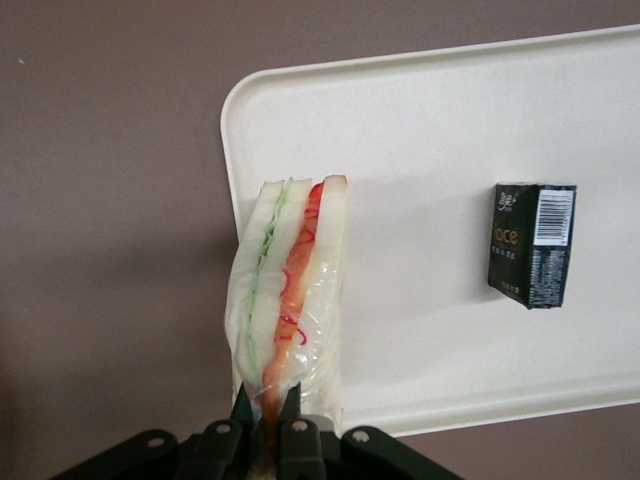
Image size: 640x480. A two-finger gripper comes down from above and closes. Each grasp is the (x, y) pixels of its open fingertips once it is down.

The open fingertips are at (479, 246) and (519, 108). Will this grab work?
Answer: No

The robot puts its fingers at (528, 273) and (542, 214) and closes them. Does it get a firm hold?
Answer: No

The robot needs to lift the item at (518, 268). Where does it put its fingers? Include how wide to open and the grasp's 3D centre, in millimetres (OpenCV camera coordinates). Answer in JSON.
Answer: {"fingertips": [[519, 306], [531, 172]], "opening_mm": 88, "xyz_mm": [131, -2, 250]}

